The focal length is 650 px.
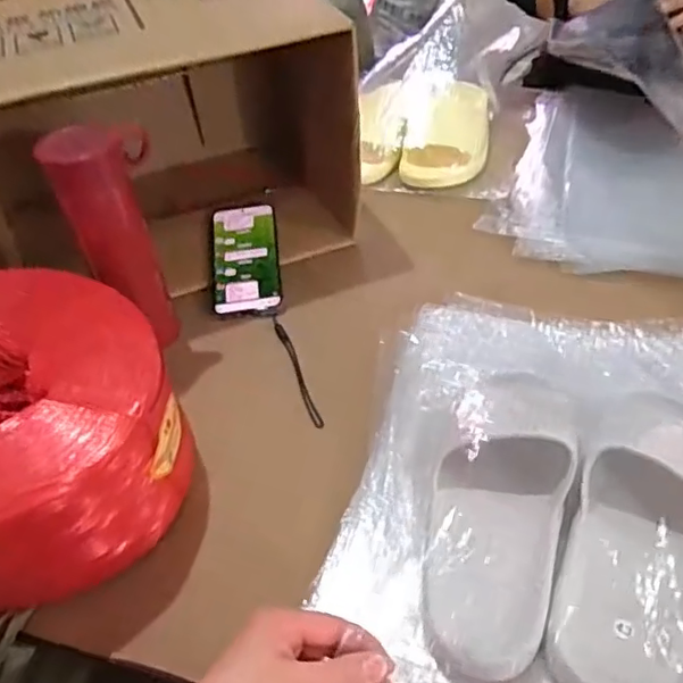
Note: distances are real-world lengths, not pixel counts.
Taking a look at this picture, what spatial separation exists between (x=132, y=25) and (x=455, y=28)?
18.24 inches

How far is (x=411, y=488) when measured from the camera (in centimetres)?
52.8

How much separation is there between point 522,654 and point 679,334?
0.361 m

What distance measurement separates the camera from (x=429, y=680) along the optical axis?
1.376ft

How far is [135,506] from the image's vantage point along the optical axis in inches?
19.06

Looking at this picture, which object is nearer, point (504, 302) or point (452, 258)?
point (504, 302)

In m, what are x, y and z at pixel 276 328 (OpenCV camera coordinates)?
(-0.069, -0.012, 0.696)

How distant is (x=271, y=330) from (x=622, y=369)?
0.351 m

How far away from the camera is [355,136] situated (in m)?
0.717

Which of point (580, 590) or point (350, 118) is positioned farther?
point (350, 118)

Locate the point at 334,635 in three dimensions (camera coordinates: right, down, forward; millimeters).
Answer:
(-4, 183, 393)

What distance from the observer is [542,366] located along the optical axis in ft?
2.044

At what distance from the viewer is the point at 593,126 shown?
92.7 cm

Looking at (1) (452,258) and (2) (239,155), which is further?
(2) (239,155)

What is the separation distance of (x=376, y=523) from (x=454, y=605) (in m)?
0.100

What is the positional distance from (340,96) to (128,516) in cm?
47.0

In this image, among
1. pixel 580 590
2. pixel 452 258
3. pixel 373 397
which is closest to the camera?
pixel 580 590

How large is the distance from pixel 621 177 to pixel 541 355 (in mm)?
326

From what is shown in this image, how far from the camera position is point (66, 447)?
1.462 feet

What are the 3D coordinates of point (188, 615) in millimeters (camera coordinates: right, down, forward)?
(-118, 211, 489)

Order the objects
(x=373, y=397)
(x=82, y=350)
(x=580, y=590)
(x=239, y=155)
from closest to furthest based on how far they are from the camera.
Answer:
(x=580, y=590), (x=82, y=350), (x=373, y=397), (x=239, y=155)

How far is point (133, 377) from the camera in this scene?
1.583 ft

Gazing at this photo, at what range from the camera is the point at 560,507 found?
47.5 centimetres
